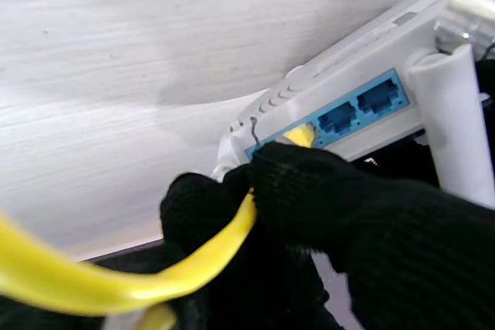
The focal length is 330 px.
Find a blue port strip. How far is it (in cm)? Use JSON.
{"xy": [341, 118], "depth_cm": 12.4}
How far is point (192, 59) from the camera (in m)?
0.172
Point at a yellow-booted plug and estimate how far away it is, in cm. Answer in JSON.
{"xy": [299, 135], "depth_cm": 13.3}
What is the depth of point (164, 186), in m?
0.317
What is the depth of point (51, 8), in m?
0.118
